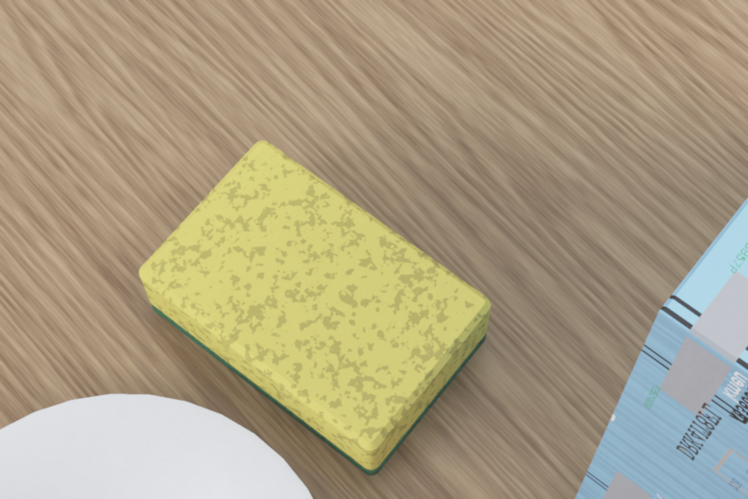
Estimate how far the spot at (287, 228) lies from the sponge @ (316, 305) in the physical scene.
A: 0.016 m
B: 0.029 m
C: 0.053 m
B
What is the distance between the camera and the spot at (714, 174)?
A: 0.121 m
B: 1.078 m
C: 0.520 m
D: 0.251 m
C
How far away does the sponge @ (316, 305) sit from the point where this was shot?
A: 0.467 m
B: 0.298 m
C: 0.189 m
A
